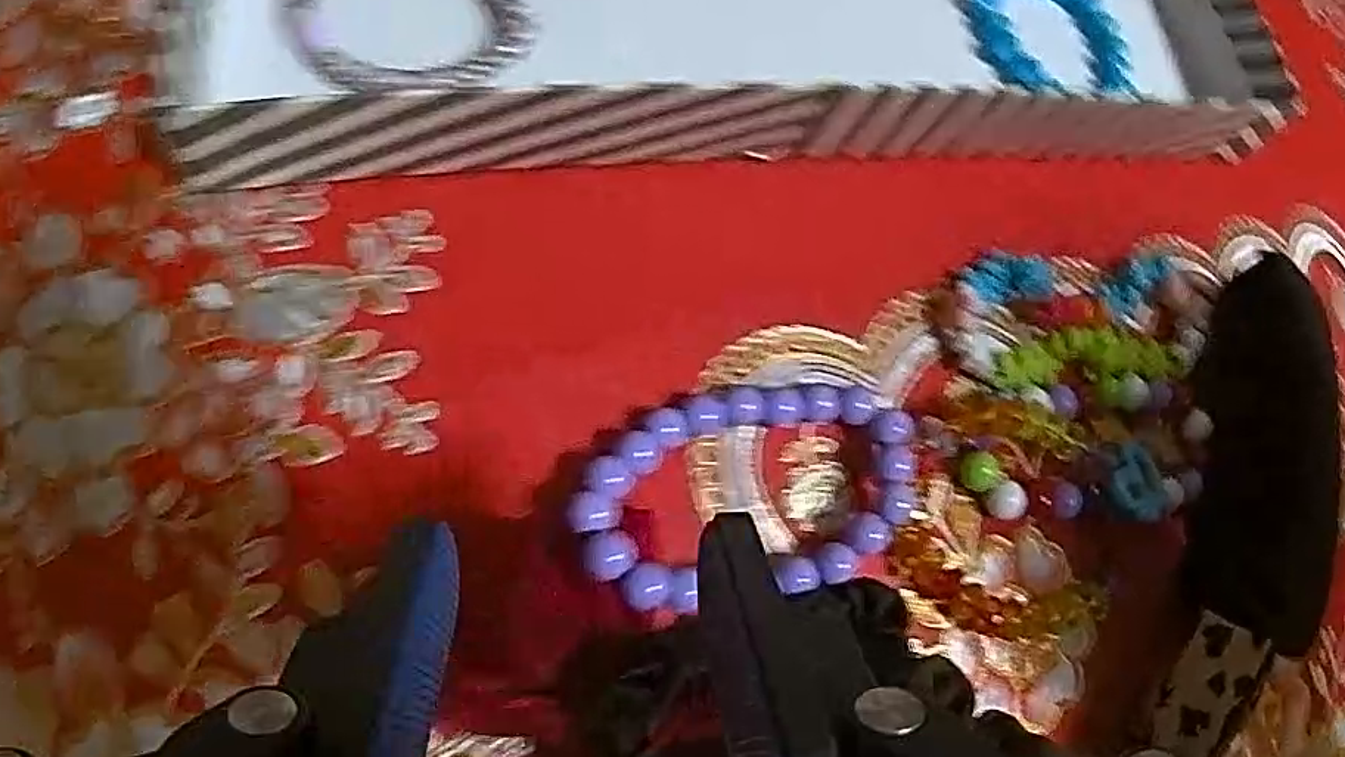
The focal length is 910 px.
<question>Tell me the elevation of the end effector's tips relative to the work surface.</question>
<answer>57 mm</answer>
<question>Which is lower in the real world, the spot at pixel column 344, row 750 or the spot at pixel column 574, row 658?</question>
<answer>the spot at pixel column 574, row 658</answer>
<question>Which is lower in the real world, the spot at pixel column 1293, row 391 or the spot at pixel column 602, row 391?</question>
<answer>the spot at pixel column 602, row 391</answer>
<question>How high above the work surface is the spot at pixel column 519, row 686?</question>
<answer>15 mm</answer>
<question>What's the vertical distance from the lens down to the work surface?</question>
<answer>190 mm</answer>
